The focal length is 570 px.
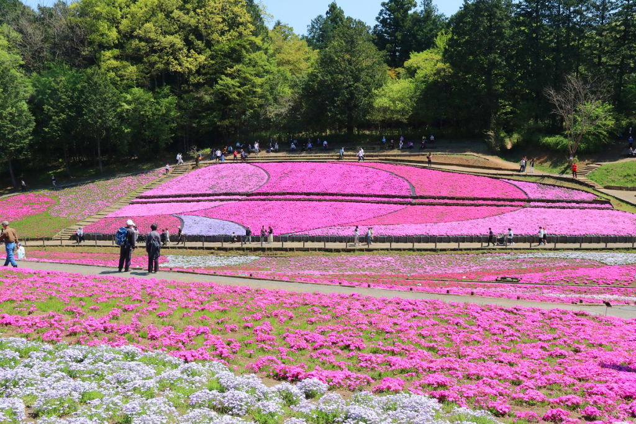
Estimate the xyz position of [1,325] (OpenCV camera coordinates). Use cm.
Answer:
(-840, 302, 1505)

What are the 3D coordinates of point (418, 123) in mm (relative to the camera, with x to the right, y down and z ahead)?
(14131, -12436, 79375)

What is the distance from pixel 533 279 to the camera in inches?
1056

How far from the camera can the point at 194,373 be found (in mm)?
12453

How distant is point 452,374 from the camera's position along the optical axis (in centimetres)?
1311

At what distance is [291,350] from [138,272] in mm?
11197

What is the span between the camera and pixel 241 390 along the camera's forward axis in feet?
37.9

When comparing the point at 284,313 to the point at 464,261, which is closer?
the point at 284,313

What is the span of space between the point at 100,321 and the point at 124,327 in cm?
95

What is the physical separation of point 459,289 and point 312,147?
170 feet

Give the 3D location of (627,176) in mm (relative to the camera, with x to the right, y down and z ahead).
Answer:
(28468, -3255, 52125)

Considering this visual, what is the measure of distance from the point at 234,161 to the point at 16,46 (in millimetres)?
37393

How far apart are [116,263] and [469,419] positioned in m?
24.2

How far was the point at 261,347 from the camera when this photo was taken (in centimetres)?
1438

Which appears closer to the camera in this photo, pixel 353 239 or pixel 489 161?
pixel 353 239

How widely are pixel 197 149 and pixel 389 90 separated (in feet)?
90.9

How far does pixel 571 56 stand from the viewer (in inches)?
2480

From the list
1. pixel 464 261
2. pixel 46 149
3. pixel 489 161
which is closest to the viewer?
pixel 464 261

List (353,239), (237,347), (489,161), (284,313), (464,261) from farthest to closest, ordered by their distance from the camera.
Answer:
1. (489,161)
2. (353,239)
3. (464,261)
4. (284,313)
5. (237,347)

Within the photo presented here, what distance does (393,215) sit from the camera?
44.8m

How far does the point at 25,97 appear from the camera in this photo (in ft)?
217

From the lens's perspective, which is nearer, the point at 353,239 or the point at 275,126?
the point at 353,239

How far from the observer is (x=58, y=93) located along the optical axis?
66.8 meters
